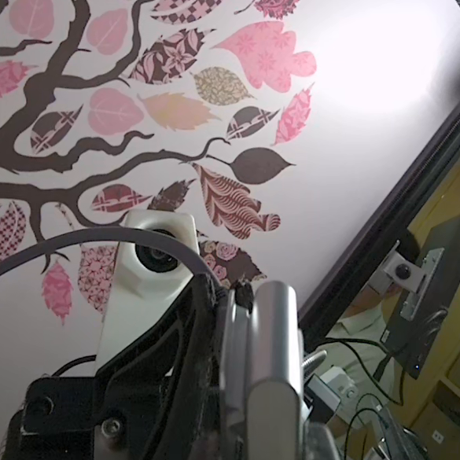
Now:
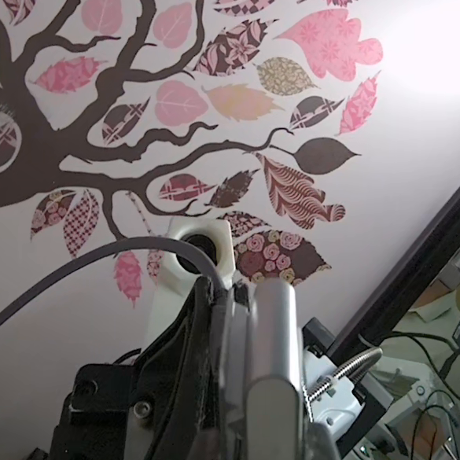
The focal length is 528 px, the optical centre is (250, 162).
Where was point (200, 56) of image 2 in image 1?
[136, 63]
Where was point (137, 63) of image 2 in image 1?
[69, 69]
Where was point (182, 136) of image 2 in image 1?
[116, 145]
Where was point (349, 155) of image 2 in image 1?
[284, 165]
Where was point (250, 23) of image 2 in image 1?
[187, 32]
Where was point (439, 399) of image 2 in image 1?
[370, 402]
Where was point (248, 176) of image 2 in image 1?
[184, 186]
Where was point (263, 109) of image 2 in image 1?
[200, 119]
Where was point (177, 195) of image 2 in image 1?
[110, 206]
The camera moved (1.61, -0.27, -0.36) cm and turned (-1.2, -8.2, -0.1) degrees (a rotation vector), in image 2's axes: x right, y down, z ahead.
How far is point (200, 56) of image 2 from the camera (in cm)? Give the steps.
Match in image 1: (136, 63)
Lens distortion: small, but non-square pixels can throw off triangulation
Depth ≈ 66.6 cm
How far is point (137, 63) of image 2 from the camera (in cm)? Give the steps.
Match in image 1: (69, 69)
Lens distortion: small, but non-square pixels can throw off triangulation
Depth ≈ 64.9 cm
